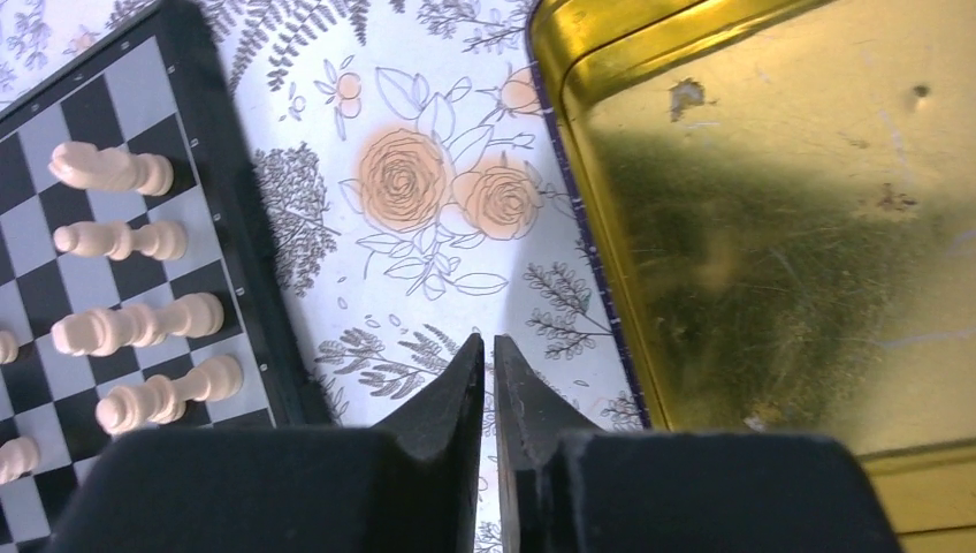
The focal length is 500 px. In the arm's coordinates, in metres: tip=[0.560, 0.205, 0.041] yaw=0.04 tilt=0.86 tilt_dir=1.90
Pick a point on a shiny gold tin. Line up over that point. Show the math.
Shiny gold tin: pixel (783, 230)
Where the gripper would land: (520, 326)
Gap right in the picture: about 0.083 m
Gap up in the picture: about 0.034 m
Picture right, in the arm's axes = (cos(yaw), sin(yaw)) = (cos(0.04), sin(0.04)) = (0.999, 0.040)
Picture up, in the arm's axes = (-sin(yaw), cos(yaw)) = (-0.040, 0.999)
Move = gap right * picture right + gap up * picture up = 0.083 * (0.999, 0.040) + 0.034 * (-0.040, 0.999) = (0.082, 0.037) m
New position = tip + move = (0.560, 0.205) + (0.082, 0.037) = (0.642, 0.242) m
Distance to move = sqrt(0.082^2 + 0.037^2) = 0.090 m
Lined up already (within 0.02 m)? 0.090 >= 0.02, so no
